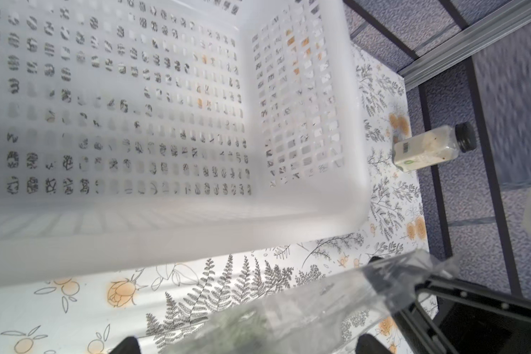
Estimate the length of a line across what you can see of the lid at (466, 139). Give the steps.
Actual size ~ 4.0 cm
Edge pixels: (462, 123), (469, 150)
Size in the image = sqrt((469 - 462)**2 + (150 - 123)**2) = 28 px
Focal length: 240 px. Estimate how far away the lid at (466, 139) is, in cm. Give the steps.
Depth = focal length * actual size / size in the image = 240 * 4.0 / 28 = 34.3 cm
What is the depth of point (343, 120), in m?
0.197
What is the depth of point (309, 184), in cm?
21.6
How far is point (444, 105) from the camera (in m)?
0.514
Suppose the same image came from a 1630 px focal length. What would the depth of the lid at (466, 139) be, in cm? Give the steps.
Depth = focal length * actual size / size in the image = 1630 * 4.0 / 28 = 232.9 cm
